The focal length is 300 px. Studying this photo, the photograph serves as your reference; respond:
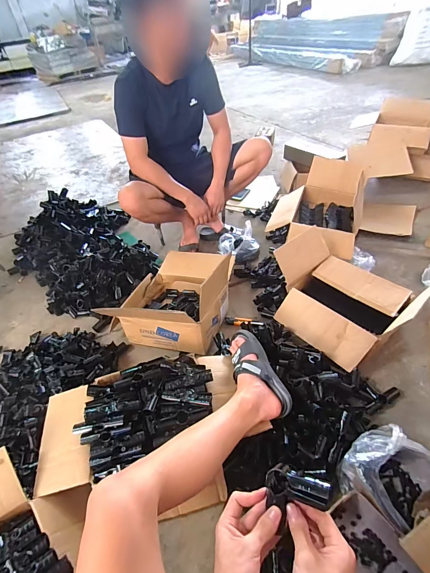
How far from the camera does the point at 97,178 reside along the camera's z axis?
254.4 centimetres

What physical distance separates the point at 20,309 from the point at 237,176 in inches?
47.37

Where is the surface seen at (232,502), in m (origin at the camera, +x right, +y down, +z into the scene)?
(0.025, 0.308, 0.397)

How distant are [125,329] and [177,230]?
75.0 centimetres

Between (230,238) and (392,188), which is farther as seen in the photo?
(392,188)

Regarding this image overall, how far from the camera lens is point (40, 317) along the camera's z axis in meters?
1.265

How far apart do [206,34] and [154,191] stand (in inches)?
23.88

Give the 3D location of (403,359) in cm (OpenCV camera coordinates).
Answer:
(63.9, 25.3, 101.1)

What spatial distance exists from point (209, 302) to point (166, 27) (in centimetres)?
99.0

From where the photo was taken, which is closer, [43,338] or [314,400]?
[314,400]

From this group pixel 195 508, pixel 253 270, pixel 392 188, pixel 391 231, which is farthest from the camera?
pixel 392 188

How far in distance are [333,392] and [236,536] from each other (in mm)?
537

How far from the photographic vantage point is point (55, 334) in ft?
3.681

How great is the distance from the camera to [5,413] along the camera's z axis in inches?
32.84

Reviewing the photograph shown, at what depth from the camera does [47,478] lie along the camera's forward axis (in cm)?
65.0

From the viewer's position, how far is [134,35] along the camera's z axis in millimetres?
1143

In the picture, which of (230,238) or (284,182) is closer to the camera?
(230,238)

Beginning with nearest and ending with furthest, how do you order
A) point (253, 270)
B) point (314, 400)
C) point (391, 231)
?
point (314, 400)
point (253, 270)
point (391, 231)

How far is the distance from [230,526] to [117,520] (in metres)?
0.204

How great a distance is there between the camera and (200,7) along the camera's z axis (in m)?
1.156

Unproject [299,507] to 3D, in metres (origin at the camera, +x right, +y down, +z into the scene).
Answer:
(0.113, 0.299, 0.379)

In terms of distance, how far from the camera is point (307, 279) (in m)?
1.183

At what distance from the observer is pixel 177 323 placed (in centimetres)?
96.5
